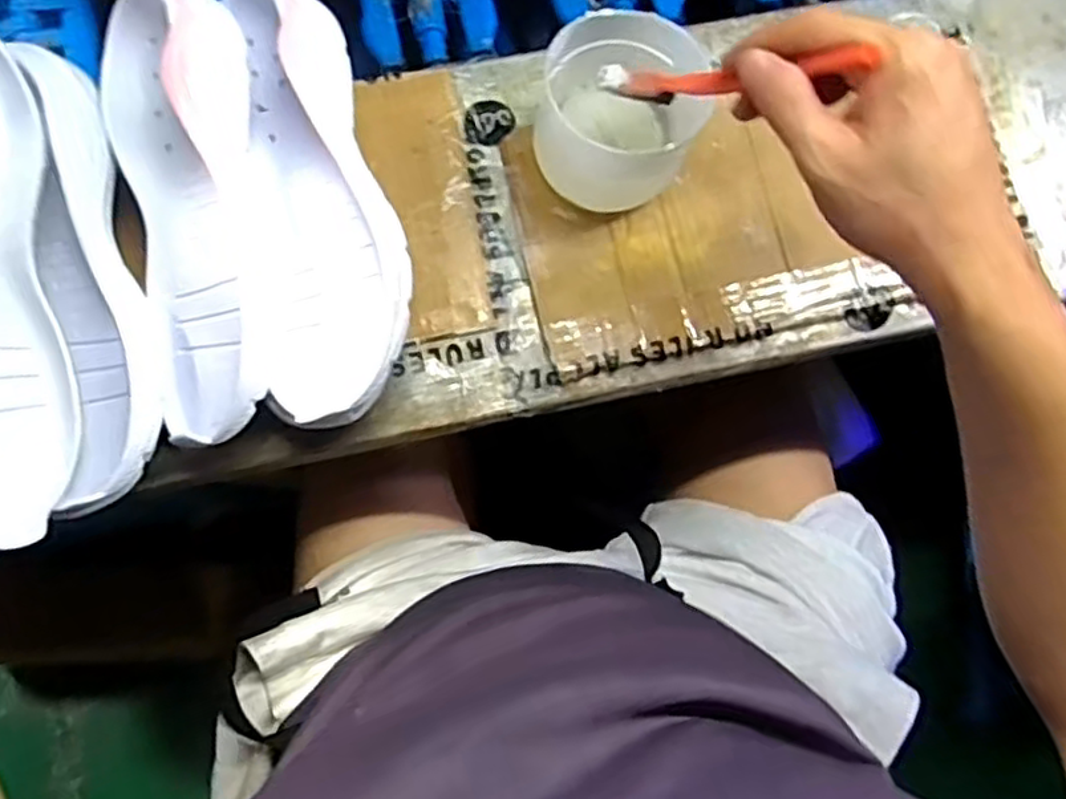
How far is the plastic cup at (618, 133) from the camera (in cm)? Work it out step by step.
Endpoints: (619, 10), (619, 215)
True span ~ 12.1 cm
Apparent span = 215 - 10 = 205 px
Focal length ~ 810 px
Depth = focal length * true span / apparent span = 810 * 12.1 / 205 = 47.8 cm
